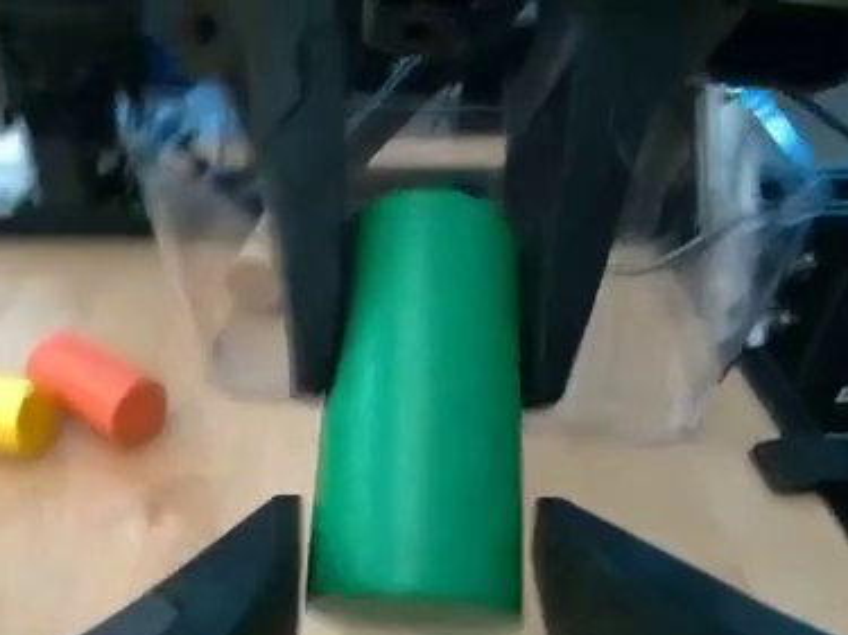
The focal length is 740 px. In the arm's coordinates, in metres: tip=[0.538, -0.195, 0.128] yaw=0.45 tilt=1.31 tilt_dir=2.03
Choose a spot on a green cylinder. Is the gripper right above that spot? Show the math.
Green cylinder: pixel (417, 498)
Going straight down, the gripper lands at: (417, 541)
Error right in the picture ~ -0.002 m
Error up in the picture ~ -0.013 m (measured in the arm's xy plane; from this camera angle, the point appears above the landing spot)
Picture right, in the arm's axes = (cos(yaw), sin(yaw)) = (cos(0.45), sin(0.45)) = (0.900, 0.435)
Picture up, in the arm's axes = (-sin(yaw), cos(yaw)) = (-0.435, 0.900)
Move = error right * picture right + error up * picture up = -0.002 * (0.900, 0.435) + (-0.013) * (-0.435, 0.900) = (0.004, -0.013) m
Target = tip + move = (0.538, -0.195) + (0.004, -0.013) = (0.542, -0.208) m
Distance to move = sqrt(0.004**2 + (-0.013)**2) = 0.014 m
Lined up (within 0.02 m)? 0.014 < 0.02, so yes
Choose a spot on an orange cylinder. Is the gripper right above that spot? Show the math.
Orange cylinder: pixel (80, 373)
Going straight down, the gripper lands at: (417, 541)
Error right in the picture ~ -0.125 m
Error up in the picture ~ 0.180 m
Picture right, in the arm's axes = (cos(yaw), sin(yaw)) = (cos(0.45), sin(0.45)) = (0.900, 0.435)
Picture up, in the arm's axes = (-sin(yaw), cos(yaw)) = (-0.435, 0.900)
Move = error right * picture right + error up * picture up = -0.125 * (0.900, 0.435) + 0.180 * (-0.435, 0.900) = (-0.191, 0.108) m
Target = tip + move = (0.538, -0.195) + (-0.191, 0.108) = (0.347, -0.087) m
Distance to move = sqrt((-0.191)**2 + 0.108**2) = 0.219 m
Lined up (within 0.02 m)? 0.219 >= 0.02, so no
